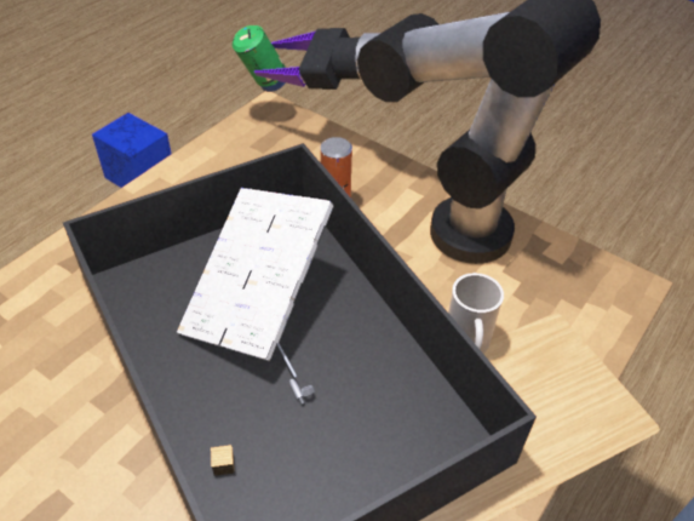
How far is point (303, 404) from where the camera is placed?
3.201ft

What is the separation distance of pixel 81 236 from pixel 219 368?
0.967ft

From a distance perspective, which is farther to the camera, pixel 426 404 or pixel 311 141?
pixel 311 141

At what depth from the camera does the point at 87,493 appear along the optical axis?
89.2 cm

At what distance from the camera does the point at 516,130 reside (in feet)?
3.263

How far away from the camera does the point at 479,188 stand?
106.3 centimetres

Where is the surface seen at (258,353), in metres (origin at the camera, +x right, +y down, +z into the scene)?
(-0.121, 0.127, 0.972)

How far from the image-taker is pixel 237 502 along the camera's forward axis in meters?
0.884

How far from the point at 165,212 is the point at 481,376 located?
557mm

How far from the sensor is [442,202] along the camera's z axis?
1225 mm

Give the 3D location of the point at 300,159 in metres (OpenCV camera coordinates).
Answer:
(-0.078, -0.171, 1.203)

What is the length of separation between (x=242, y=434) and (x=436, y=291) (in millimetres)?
385

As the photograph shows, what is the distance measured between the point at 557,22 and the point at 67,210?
2111 millimetres

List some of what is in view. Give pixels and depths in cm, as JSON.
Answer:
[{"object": "jar", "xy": [258, 55], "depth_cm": 127.9}, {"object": "book", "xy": [256, 272], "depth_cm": 103.4}, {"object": "cube", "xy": [222, 461], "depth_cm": 89.4}, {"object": "mug", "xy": [476, 298], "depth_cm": 104.9}]

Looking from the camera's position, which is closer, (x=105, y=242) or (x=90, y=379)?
(x=90, y=379)

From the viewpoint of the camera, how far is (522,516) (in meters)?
0.882

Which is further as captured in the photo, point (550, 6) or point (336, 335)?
point (336, 335)

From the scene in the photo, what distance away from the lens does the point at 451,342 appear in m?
0.958
